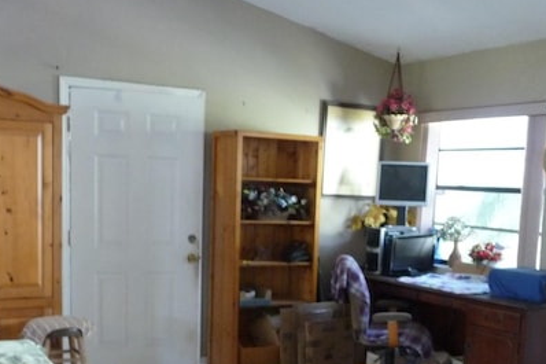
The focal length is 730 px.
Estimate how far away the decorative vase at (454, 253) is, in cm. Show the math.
Endpoints: (459, 242), (451, 268)
Real span ≈ 21.8 cm
Span in pixels = √((459 − 451)² + (268 − 242)²) = 27 px
Depth = focal length × real span ÷ span in pixels = 730 × 21.8 ÷ 27 = 589.4 cm
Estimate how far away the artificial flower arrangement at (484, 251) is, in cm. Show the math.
Endpoints: (468, 253), (502, 253)
Real span ≈ 25.4 cm
Span in pixels = 502 − 468 = 34 px
Depth = focal length × real span ÷ span in pixels = 730 × 25.4 ÷ 34 = 545.4 cm
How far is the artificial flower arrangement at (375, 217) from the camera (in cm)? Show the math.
Endpoints: (349, 219), (397, 215)
Real span ≈ 39.8 cm
Span in pixels = √((397 − 349)² + (219 − 215)²) = 48 px
Depth = focal length × real span ÷ span in pixels = 730 × 39.8 ÷ 48 = 605.3 cm
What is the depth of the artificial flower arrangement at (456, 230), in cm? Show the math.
Endpoints: (437, 229), (471, 229)
Real span ≈ 27.1 cm
Span in pixels = 471 − 437 = 34 px
Depth = focal length × real span ÷ span in pixels = 730 × 27.1 ÷ 34 = 581.9 cm
